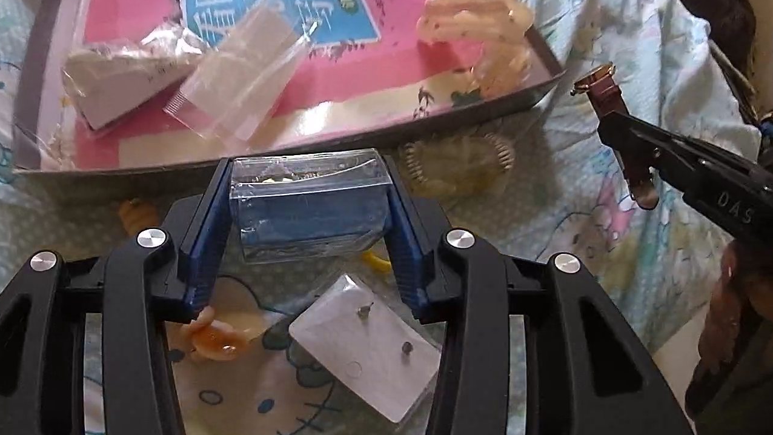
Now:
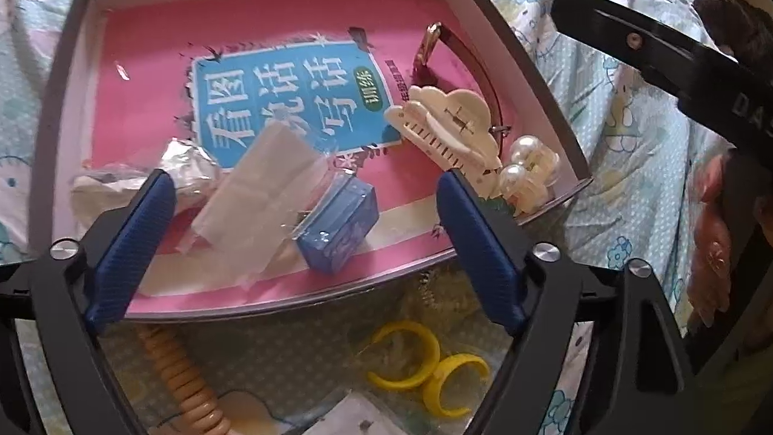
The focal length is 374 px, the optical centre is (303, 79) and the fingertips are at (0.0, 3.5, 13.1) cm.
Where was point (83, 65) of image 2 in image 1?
out of view
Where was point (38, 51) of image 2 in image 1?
out of view
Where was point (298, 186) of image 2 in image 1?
[283, 59]
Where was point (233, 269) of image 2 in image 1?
[220, 129]
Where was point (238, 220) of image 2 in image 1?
[225, 84]
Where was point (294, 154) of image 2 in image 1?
[279, 32]
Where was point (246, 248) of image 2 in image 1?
[233, 108]
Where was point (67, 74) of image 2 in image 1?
out of view
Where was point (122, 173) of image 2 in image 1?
[114, 46]
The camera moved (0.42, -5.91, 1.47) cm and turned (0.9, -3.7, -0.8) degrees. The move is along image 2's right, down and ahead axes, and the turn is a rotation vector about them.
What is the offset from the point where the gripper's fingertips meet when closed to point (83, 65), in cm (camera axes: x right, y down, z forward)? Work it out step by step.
Same point in image 1: out of view, so can't triangulate
Depth ≈ 22.0 cm
Right of the camera ≈ -14.7 cm
Down from the camera ≈ -0.9 cm
Offset = (right, down, depth) − fingertips = (-14.7, -0.9, 22.0) − (0.0, 3.5, 13.1) = (-14.7, -4.4, 8.9) cm
If I closed now, would that point be between the fingertips? no
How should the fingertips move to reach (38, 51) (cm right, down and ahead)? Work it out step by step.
Same point in image 1: out of view, so can't triangulate
Depth ≈ 22.2 cm
Right of the camera ≈ -19.3 cm
Down from the camera ≈ -2.0 cm
Offset = (right, down, depth) − fingertips = (-19.3, -2.0, 22.2) − (0.0, 3.5, 13.1) = (-19.3, -5.5, 9.1) cm
If I closed now, would that point be between the fingertips? no
